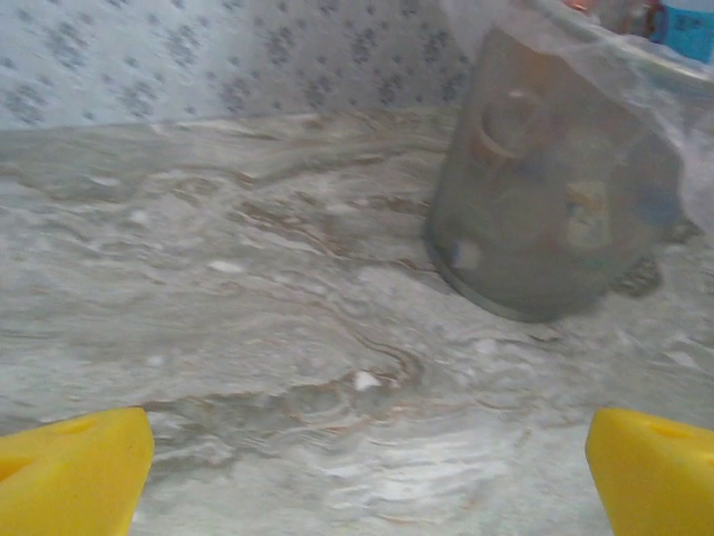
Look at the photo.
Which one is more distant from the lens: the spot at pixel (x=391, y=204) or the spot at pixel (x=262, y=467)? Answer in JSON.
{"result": "spot at pixel (x=391, y=204)"}
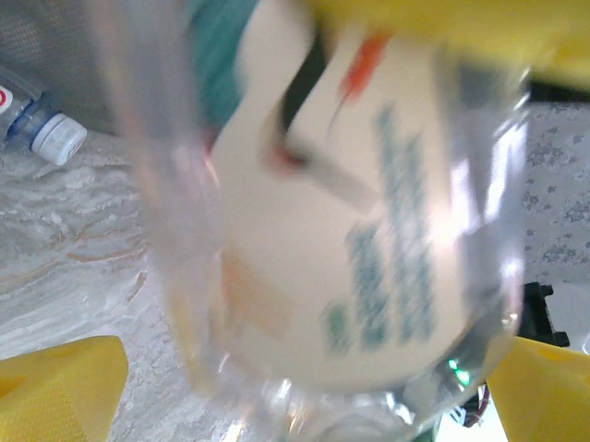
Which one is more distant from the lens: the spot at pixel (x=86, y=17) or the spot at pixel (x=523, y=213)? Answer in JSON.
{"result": "spot at pixel (x=523, y=213)"}
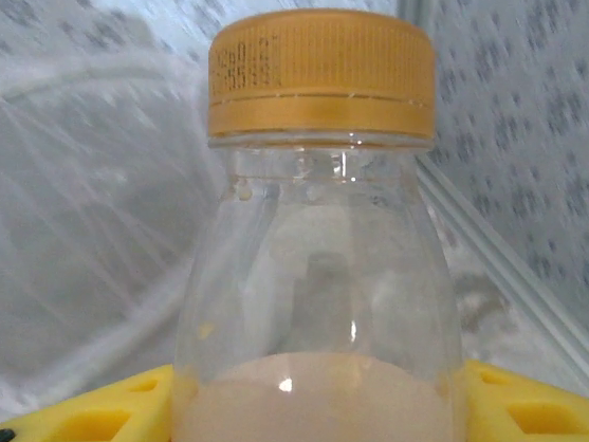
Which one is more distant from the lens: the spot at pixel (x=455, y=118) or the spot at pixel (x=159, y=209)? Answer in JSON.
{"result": "spot at pixel (x=455, y=118)"}
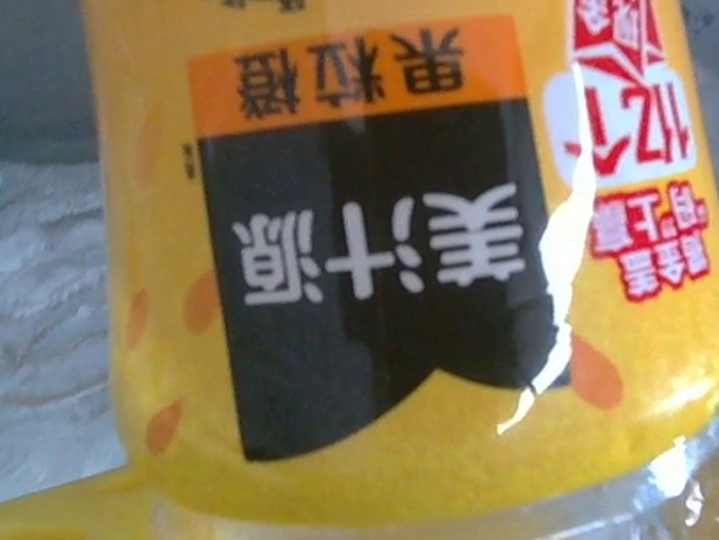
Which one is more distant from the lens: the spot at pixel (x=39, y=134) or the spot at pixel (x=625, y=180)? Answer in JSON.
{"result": "spot at pixel (x=39, y=134)"}
